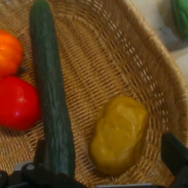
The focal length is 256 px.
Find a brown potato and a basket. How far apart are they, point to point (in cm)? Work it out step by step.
Brown potato: pixel (120, 133), depth ≈ 28.4 cm
Basket: pixel (111, 51), depth ≈ 35.7 cm
Difference across the image ≈ 10.6 cm
Depth difference = 35.7 - 28.4 = 7.3 cm
Straight-line distance = √(difference across the image² + depth difference²) = √(10.6² + 7.3²) = 12.9 cm
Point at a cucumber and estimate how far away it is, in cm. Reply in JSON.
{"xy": [52, 97], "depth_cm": 32.6}
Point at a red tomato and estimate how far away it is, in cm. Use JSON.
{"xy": [12, 103], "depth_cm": 32.8}
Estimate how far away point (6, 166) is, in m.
0.352
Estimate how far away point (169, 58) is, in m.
0.266
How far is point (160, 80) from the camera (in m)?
0.301
